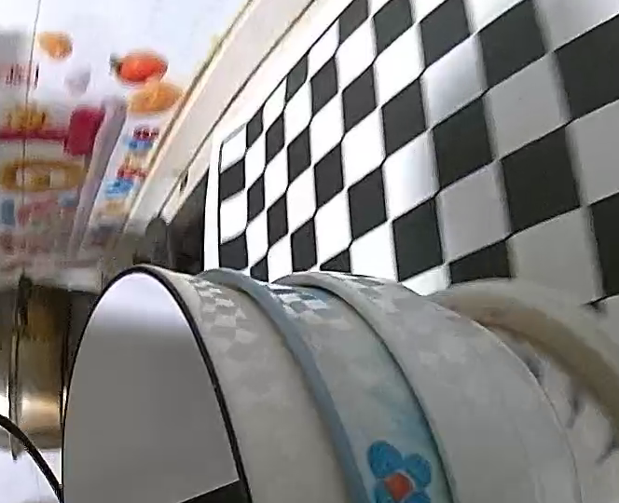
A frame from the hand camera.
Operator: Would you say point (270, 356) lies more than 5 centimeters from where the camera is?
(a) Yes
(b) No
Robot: a
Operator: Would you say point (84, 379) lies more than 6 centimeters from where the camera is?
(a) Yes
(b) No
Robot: a
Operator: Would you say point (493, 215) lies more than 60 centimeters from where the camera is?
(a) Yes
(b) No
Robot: b
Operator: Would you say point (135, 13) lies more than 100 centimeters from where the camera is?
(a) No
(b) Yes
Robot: a
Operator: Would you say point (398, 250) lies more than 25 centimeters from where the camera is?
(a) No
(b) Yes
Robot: b
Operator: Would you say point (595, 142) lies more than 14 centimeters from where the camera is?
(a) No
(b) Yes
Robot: b
